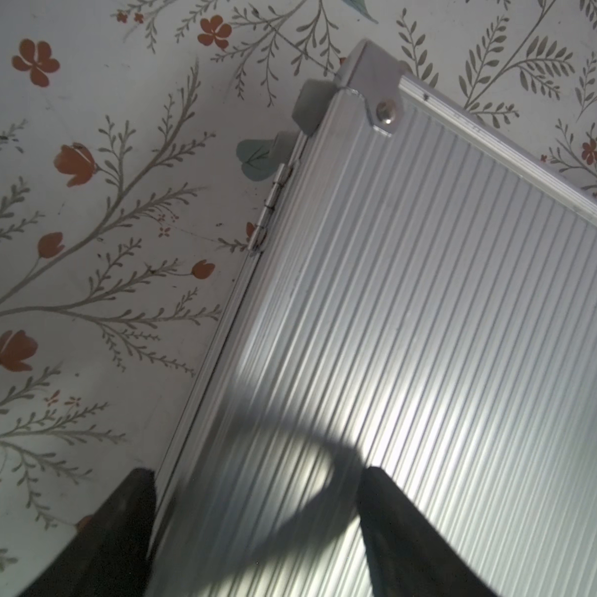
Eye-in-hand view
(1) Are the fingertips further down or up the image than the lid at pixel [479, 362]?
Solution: down
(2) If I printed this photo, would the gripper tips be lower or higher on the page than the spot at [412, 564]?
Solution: higher
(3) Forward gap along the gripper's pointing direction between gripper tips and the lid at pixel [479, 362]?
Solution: 1.8 centimeters
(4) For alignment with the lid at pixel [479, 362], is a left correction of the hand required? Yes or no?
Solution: no
